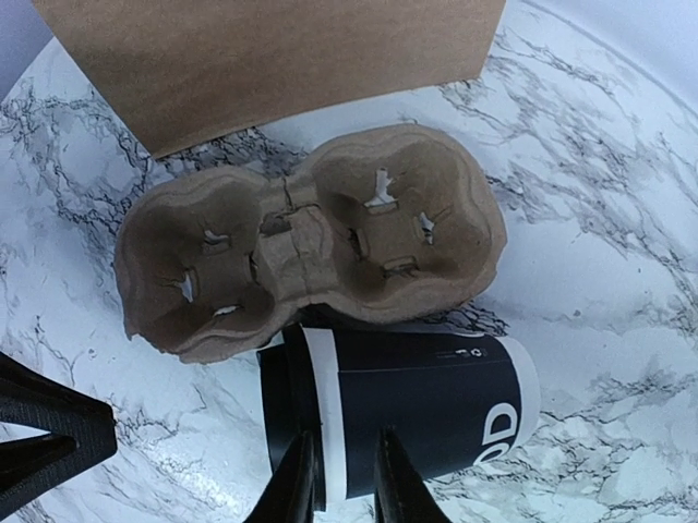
Q: Say the move that gets the fingers lined up with the brown cardboard carrier at column 384, row 231. Answer in a sentence.
A: Aligning the claw with the brown cardboard carrier at column 384, row 231 in the gripper's own frame takes 2.7 cm to the right and 0.1 cm up.
Q: What direction, left or right, puts the gripper in line with the black cup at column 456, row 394? Answer in a sentence.
A: The black cup is positioned to the gripper's right.
Q: Would a 6 cm advance of the TCP along its approach vector fall short of the black cup?
A: No.
